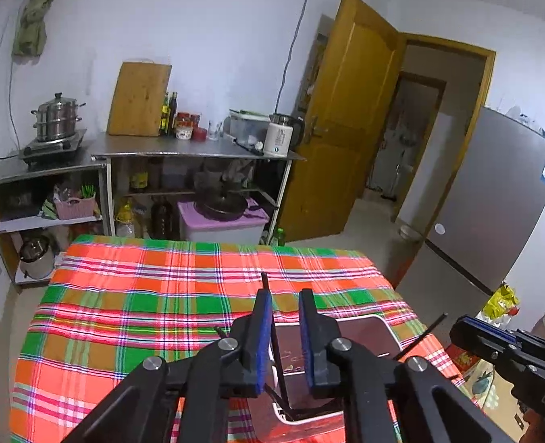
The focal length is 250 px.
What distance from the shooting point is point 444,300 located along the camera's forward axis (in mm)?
1006

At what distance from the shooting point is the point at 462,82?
1895 millimetres

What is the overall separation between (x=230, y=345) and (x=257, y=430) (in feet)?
0.805

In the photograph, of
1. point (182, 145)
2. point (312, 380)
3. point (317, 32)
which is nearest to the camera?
point (312, 380)

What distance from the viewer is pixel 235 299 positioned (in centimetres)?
41.3

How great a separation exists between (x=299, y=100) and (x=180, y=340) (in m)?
1.859

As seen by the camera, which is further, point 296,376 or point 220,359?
point 296,376

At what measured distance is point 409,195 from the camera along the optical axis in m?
2.820

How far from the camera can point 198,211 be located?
1448 mm

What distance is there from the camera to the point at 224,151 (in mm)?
1253

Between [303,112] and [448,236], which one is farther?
[303,112]

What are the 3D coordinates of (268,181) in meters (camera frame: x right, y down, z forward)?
(-0.028, -0.278, 1.715)

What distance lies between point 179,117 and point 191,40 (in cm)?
50.8

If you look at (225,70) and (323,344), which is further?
(225,70)

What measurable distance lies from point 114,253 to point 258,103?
149.1 cm

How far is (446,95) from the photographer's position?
2.137 meters

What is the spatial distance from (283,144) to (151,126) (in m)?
0.787

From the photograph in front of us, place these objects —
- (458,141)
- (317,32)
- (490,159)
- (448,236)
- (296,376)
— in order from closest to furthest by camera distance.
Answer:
1. (296,376)
2. (490,159)
3. (448,236)
4. (317,32)
5. (458,141)

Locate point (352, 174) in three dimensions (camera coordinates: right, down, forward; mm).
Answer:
(665, -402, 1988)

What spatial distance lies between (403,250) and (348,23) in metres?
2.212

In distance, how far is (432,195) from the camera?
8.260 ft

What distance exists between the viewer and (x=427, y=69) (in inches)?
89.24

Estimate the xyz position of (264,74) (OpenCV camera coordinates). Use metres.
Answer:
(-0.068, -1.022, 1.511)
